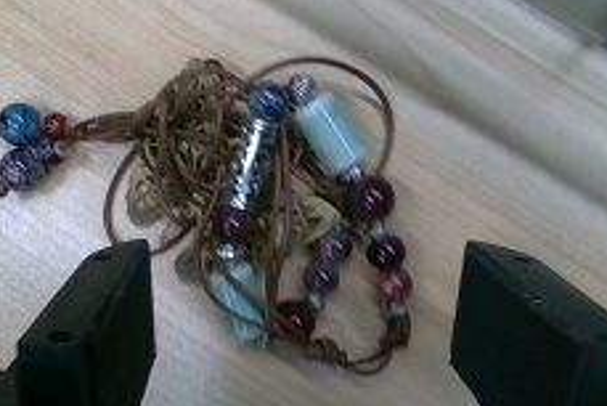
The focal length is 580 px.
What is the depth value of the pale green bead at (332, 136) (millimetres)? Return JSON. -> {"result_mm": 116}
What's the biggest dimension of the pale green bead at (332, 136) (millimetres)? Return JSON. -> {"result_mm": 15}
